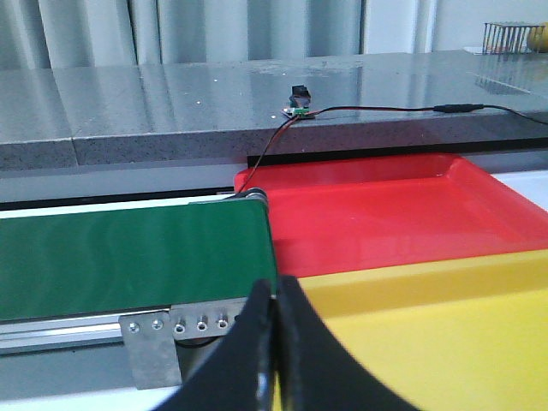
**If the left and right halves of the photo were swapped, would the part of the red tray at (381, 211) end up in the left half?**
yes

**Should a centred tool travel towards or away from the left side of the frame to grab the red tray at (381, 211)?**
away from

